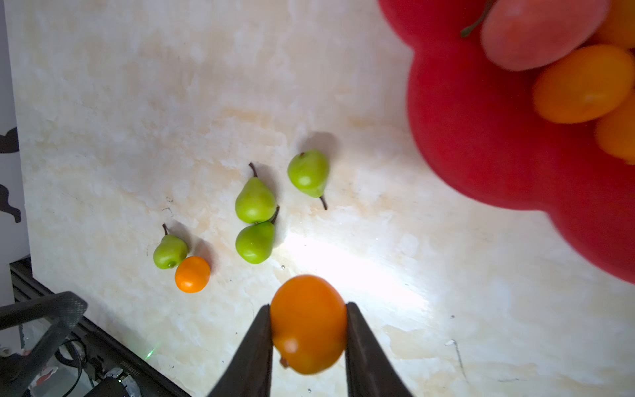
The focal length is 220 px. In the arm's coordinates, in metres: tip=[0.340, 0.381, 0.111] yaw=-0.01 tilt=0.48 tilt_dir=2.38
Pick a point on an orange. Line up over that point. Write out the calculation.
Orange: pixel (307, 309)
Where the gripper would land: (307, 316)
Gap right in the image ≈ 0.005 m
Gap up in the image ≈ 0.012 m
Image right, in the arm's axes = (cos(yaw), sin(yaw)) = (cos(-0.01), sin(-0.01)) = (1.000, -0.010)
Image up, in the arm's axes = (-sin(yaw), cos(yaw)) = (0.010, 1.000)
Move = gap right · image right + gap up · image up = 0.005 · (1.000, -0.010) + 0.012 · (0.010, 1.000) = (0.005, 0.012) m
Target = tip + move = (0.340, 0.381) + (0.005, 0.012) = (0.345, 0.393) m
Distance to move = √(0.005² + 0.012²) = 0.013 m
Lined up to begin with (within 0.02 m)? 0.013 < 0.02, so yes
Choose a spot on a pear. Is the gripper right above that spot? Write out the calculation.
Pear: pixel (254, 200)
Where the gripper would land: (307, 316)
Gap right in the image ≈ -0.070 m
Gap up in the image ≈ 0.030 m
Image right, in the arm's axes = (cos(yaw), sin(yaw)) = (cos(-0.01), sin(-0.01)) = (1.000, -0.010)
Image up, in the arm's axes = (-sin(yaw), cos(yaw)) = (0.010, 1.000)
Move = gap right · image right + gap up · image up = -0.070 · (1.000, -0.010) + 0.030 · (0.010, 1.000) = (-0.070, 0.031) m
Target = tip + move = (0.340, 0.381) + (-0.070, 0.031) = (0.270, 0.412) m
Distance to move = √((-0.070)² + 0.031²) = 0.077 m
Lined up (within 0.02 m)? 0.077 ≥ 0.02, so no
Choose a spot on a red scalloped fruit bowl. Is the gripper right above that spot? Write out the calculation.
Red scalloped fruit bowl: pixel (519, 161)
Where the gripper would land: (307, 316)
Gap right in the image ≈ 0.090 m
Gap up in the image ≈ 0.061 m
Image right, in the arm's axes = (cos(yaw), sin(yaw)) = (cos(-0.01), sin(-0.01)) = (1.000, -0.010)
Image up, in the arm's axes = (-sin(yaw), cos(yaw)) = (0.010, 1.000)
Move = gap right · image right + gap up · image up = 0.090 · (1.000, -0.010) + 0.061 · (0.010, 1.000) = (0.091, 0.060) m
Target = tip + move = (0.340, 0.381) + (0.091, 0.060) = (0.431, 0.441) m
Distance to move = √(0.091² + 0.060²) = 0.109 m
Lined up (within 0.02 m)? 0.109 ≥ 0.02, so no
